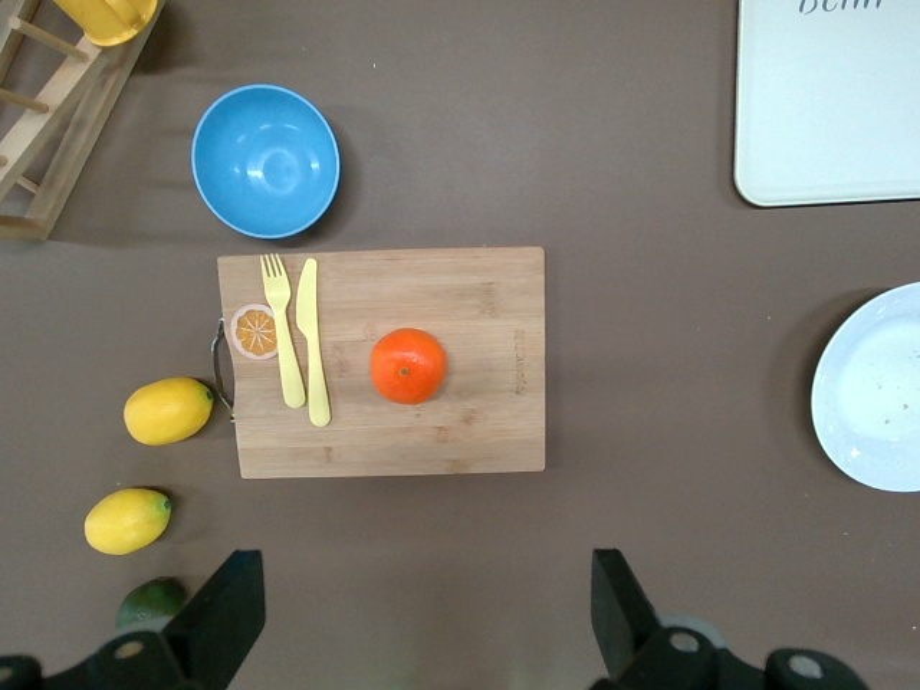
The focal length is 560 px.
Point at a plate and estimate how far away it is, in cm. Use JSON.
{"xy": [867, 377], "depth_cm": 58.9}
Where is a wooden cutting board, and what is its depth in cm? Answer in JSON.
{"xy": [475, 298], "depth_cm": 56.5}
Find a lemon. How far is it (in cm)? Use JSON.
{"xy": [130, 518], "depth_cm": 55.8}
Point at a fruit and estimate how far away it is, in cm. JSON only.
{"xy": [167, 410], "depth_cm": 54.0}
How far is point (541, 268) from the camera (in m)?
0.559
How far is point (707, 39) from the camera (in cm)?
53.5
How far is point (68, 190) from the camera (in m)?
0.554
